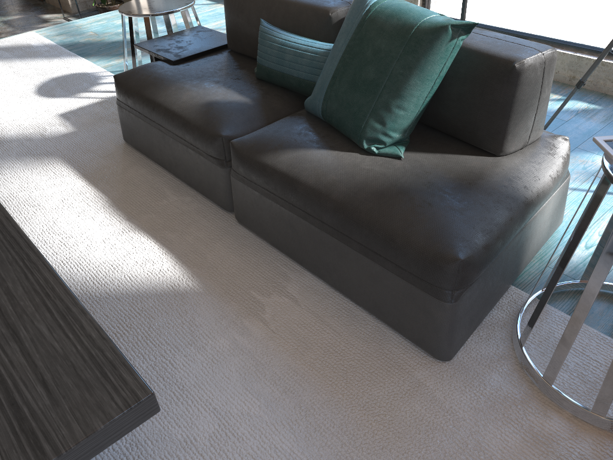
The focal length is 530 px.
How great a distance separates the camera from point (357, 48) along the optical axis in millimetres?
1745

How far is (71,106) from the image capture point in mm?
3203

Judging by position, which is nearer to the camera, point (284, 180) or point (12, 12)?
point (284, 180)

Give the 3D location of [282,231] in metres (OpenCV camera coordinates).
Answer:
(-0.09, 0.01, 1.89)

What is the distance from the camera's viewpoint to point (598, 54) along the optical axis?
9.48 ft

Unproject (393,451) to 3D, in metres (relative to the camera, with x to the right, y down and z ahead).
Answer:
(0.22, 0.55, 1.32)

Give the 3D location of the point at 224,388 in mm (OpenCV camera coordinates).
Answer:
(-229, 444, 1489)

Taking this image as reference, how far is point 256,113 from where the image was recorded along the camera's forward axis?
6.95ft

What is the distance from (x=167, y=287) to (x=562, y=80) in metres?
2.53

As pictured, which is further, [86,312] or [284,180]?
[284,180]

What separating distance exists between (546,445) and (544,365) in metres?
0.26

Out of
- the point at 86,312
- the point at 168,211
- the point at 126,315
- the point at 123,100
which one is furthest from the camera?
the point at 123,100

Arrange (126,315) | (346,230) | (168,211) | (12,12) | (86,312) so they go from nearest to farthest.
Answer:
(86,312)
(346,230)
(126,315)
(168,211)
(12,12)

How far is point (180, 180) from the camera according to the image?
95.8 inches

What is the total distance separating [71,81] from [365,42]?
255cm

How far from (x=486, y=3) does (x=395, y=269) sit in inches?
97.3

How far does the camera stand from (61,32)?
14.8ft

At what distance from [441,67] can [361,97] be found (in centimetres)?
26

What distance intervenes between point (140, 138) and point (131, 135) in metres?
0.10

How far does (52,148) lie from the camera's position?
276 centimetres

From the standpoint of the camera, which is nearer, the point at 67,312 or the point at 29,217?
the point at 67,312

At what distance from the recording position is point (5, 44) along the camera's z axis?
4324 mm

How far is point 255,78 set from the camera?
7.76ft
